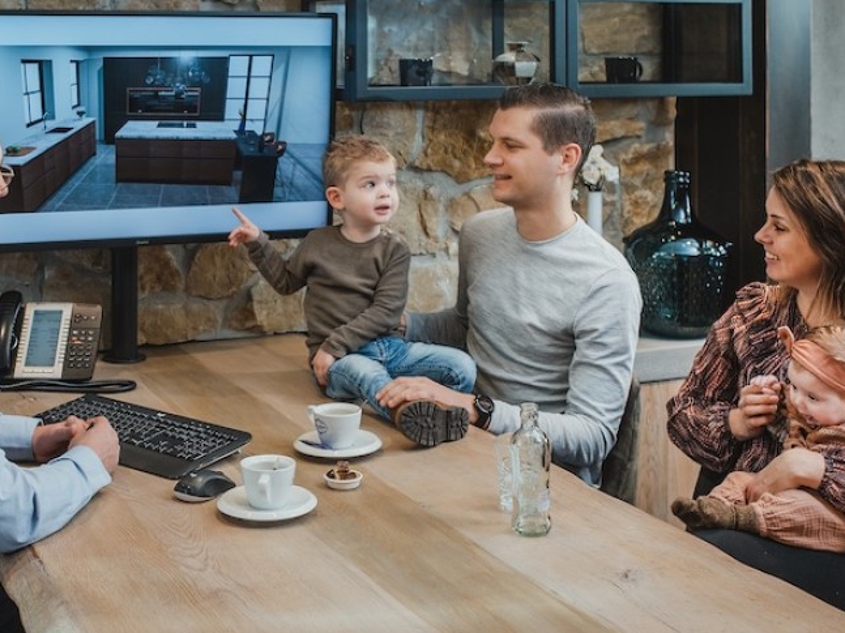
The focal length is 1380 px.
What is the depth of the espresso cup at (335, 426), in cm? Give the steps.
Edge pixels: (309, 414), (362, 414)
Real size ≈ 8.9 cm
Size in pixels = 362 − 309 = 53 px
Depth = focal length × real size ÷ size in pixels = 1380 × 8.9 ÷ 53 = 231.7 cm
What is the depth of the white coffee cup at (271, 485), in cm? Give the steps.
Edge pixels: (240, 470), (295, 470)
Real size ≈ 8.1 cm
Size in pixels = 295 − 240 = 55 px
Depth = focal length × real size ÷ size in pixels = 1380 × 8.1 ÷ 55 = 203.2 cm
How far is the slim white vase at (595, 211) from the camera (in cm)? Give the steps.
Edge pixels: (596, 188), (595, 232)
Real size ≈ 11.4 cm
Size in pixels = √((596 − 595)² + (232 − 188)²) = 44 px
Depth = focal length × real size ÷ size in pixels = 1380 × 11.4 ÷ 44 = 357.5 cm
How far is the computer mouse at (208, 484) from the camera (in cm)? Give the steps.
Edge pixels: (174, 497), (232, 480)
Real size ≈ 9.3 cm
Size in pixels = √((232 − 174)² + (497 − 480)²) = 60 px
Depth = focal length × real size ÷ size in pixels = 1380 × 9.3 ÷ 60 = 213.9 cm
